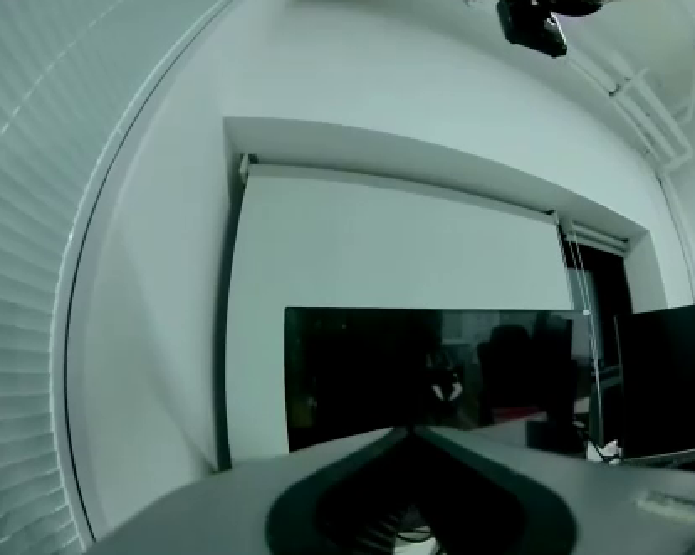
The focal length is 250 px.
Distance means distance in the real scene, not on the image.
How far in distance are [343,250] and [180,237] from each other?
0.411 m

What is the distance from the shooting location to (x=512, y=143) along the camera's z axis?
80.7 centimetres

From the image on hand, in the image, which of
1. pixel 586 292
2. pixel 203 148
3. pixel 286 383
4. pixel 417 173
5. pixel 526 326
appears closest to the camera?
pixel 286 383

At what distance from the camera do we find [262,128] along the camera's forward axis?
2.290 feet

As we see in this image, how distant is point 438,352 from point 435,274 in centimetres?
44.5

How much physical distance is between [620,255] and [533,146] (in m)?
1.046

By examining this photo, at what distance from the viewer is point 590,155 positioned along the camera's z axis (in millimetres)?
948

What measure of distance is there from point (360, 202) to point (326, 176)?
138 mm

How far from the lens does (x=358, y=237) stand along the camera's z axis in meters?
0.758

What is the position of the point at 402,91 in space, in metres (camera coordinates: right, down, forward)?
(0.163, -0.664, 0.790)

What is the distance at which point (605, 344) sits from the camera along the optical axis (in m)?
1.047

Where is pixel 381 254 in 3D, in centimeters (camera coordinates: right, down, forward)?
(10.1, -7.1, 75.0)

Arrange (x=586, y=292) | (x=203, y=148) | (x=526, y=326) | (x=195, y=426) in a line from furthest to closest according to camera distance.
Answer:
1. (x=586, y=292)
2. (x=203, y=148)
3. (x=195, y=426)
4. (x=526, y=326)

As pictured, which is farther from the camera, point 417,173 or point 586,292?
point 586,292

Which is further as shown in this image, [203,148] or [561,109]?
[561,109]

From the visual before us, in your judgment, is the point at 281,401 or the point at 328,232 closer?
the point at 281,401

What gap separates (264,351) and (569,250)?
149.8cm

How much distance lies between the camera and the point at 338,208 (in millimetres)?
778

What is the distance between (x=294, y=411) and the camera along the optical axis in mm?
315

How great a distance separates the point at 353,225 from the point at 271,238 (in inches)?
9.44

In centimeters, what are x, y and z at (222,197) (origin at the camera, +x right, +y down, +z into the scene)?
(-37.7, -24.3, 74.4)

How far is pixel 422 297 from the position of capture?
0.725m

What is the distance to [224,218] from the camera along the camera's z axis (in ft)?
2.552
